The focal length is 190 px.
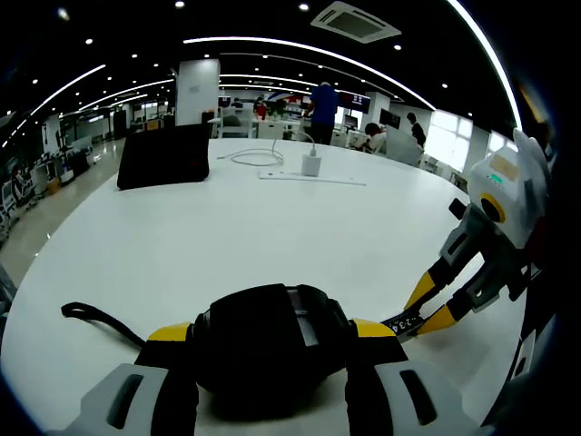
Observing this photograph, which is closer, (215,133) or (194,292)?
(194,292)

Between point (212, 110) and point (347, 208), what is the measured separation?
5762mm

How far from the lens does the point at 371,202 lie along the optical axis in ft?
1.29

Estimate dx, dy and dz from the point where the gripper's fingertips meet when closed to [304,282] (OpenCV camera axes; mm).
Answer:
(23, -5, 77)

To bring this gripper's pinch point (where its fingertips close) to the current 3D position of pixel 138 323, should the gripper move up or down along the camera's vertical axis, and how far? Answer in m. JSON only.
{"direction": "down", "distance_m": 0.025}

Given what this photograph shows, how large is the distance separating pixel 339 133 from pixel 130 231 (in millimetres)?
3686

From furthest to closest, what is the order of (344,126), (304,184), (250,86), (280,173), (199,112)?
(250,86) > (199,112) > (344,126) > (280,173) > (304,184)

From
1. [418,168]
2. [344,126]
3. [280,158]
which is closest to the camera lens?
[280,158]

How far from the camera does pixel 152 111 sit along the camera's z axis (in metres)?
4.13

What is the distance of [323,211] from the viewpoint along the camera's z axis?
0.33 metres

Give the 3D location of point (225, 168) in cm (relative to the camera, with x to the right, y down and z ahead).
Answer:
(-13.7, -16.1, 47.0)

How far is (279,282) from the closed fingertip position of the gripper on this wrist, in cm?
7.6

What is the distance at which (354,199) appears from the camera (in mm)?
390

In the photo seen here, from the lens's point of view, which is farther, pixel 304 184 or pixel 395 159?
pixel 395 159

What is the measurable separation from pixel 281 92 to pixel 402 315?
6.79 metres

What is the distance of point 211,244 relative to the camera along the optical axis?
8.90 inches

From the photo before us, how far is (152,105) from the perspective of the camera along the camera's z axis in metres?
4.05

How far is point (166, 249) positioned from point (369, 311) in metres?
0.24

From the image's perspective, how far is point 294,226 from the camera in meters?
0.28

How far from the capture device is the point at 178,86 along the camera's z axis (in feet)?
12.66

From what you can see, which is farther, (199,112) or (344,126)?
(199,112)

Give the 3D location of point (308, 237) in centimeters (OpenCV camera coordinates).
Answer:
(4.0, 0.9, 25.8)

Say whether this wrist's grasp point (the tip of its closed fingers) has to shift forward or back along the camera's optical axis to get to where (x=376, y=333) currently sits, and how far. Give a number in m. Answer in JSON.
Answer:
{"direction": "back", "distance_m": 0.037}

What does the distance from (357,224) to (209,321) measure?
10.99 inches

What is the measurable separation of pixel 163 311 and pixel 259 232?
0.507 feet

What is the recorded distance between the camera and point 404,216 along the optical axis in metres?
0.36

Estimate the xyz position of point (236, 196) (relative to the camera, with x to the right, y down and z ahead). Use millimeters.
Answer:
(-76, -61, 338)
